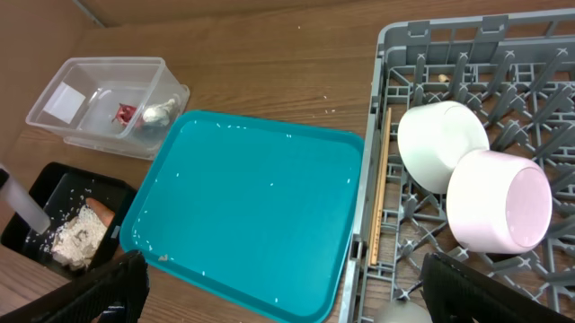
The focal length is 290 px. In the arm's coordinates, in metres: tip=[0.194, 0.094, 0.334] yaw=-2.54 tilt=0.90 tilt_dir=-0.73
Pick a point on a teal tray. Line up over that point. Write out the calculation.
Teal tray: pixel (243, 209)
Going straight down, the gripper lands at: (352, 286)
Offset right in the image ≈ -0.179 m
Offset up in the image ≈ 0.124 m
Image right, in the arm's axes = (cos(yaw), sin(yaw)) = (cos(-2.54), sin(-2.54)) = (-0.824, -0.566)
Image up, in the arm's axes = (-sin(yaw), cos(yaw)) = (0.566, -0.824)
Move = offset right * image right + offset up * image up = -0.179 * (-0.824, -0.566) + 0.124 * (0.566, -0.824) = (0.218, -0.001) m
Goal = tip + move = (0.194, 0.094) + (0.218, -0.001) = (0.412, 0.093) m
Distance to move = sqrt(0.218^2 + (-0.001)^2) = 0.218 m
Lined up to begin with (within 0.02 m)? 0.218 >= 0.02, so no
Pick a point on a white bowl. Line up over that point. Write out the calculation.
White bowl: pixel (442, 134)
Going straight down, the gripper lands at: (352, 286)
Offset right in the image ≈ 0.116 m
Offset up in the image ≈ 0.156 m
Image right, in the arm's axes = (cos(yaw), sin(yaw)) = (cos(-2.54), sin(-2.54)) = (-0.824, -0.566)
Image up, in the arm's axes = (-sin(yaw), cos(yaw)) = (0.566, -0.824)
Move = offset right * image right + offset up * image up = 0.116 * (-0.824, -0.566) + 0.156 * (0.566, -0.824) = (-0.007, -0.194) m
Goal = tip + move = (0.194, 0.094) + (-0.007, -0.194) = (0.187, -0.100) m
Distance to move = sqrt((-0.007)^2 + (-0.194)^2) = 0.194 m
Lined up to begin with (within 0.02 m)? 0.194 >= 0.02, so no
